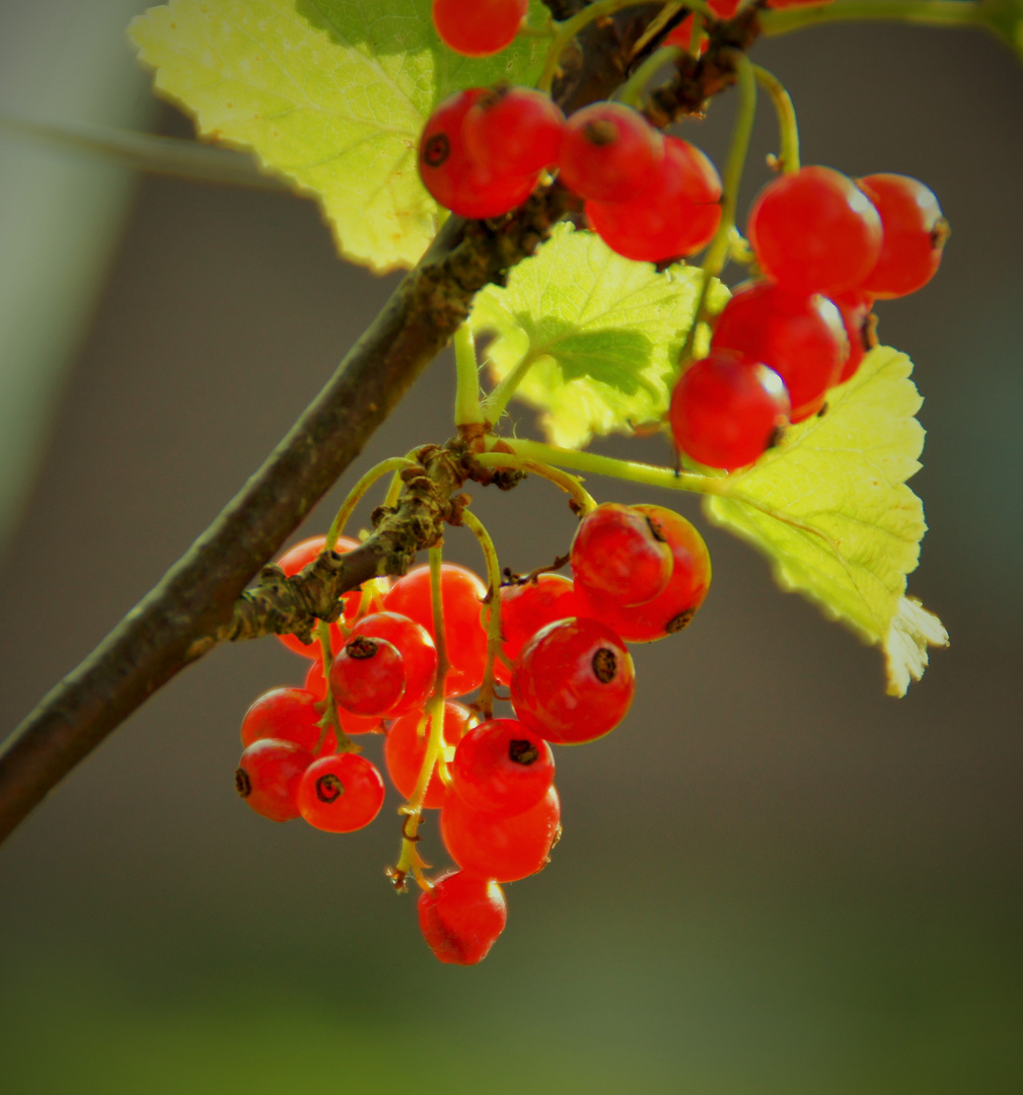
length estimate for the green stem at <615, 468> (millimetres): 20
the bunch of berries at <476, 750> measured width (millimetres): 37
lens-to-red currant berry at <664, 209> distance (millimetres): 91
